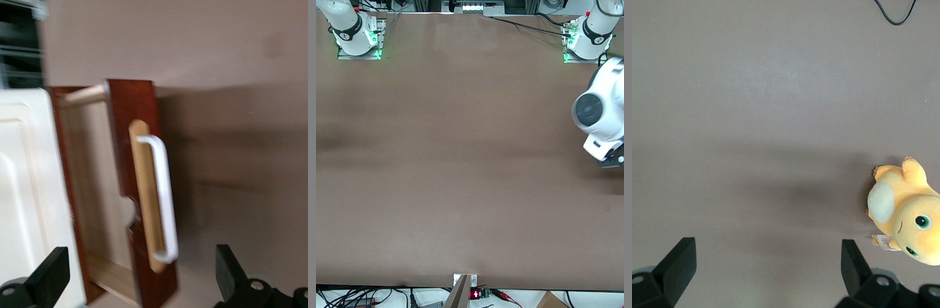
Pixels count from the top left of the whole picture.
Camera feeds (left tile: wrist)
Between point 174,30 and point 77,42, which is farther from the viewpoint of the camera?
point 77,42

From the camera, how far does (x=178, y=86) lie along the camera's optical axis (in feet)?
1.43

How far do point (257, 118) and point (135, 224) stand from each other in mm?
225

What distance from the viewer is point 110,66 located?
0.55 metres

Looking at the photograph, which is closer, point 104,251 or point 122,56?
point 104,251

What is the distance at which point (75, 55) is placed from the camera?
2.076ft

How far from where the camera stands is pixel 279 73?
318 millimetres

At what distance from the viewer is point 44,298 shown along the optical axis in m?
0.12

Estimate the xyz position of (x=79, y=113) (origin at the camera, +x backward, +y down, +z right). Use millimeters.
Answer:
(-380, -61, -113)

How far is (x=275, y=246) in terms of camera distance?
37.2 centimetres

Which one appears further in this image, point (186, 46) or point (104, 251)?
point (104, 251)

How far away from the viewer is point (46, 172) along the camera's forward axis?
13.80 inches

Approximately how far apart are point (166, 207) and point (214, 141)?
15.5 cm

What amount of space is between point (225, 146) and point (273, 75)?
4.88 inches

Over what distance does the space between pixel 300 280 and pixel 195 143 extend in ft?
0.86

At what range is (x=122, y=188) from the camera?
0.30m

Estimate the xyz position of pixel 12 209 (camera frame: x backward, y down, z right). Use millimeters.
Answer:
(-324, 72, -183)
